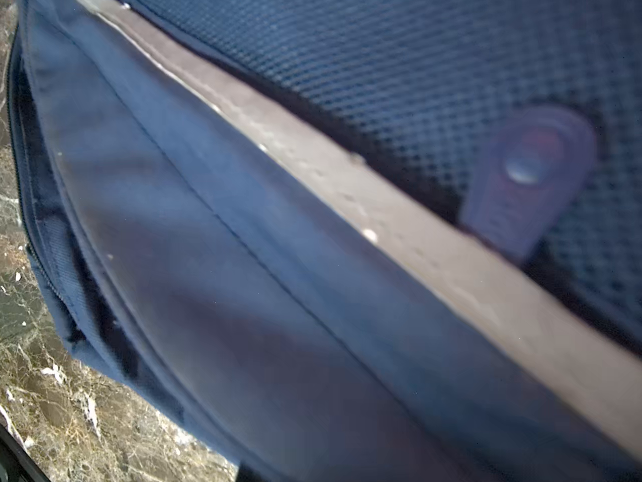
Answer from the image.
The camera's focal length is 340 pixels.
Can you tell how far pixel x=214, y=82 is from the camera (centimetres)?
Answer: Roughly 7.5 cm.
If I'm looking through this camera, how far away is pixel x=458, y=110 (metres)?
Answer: Looks like 0.059 m.
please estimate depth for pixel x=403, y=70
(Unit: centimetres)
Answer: Looks like 6.1 cm.
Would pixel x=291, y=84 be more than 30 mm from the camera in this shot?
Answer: yes
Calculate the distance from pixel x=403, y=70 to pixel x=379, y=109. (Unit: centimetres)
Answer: I'd say 0.7 cm.
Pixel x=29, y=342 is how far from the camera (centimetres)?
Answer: The camera is 24.8 cm from pixel x=29, y=342.
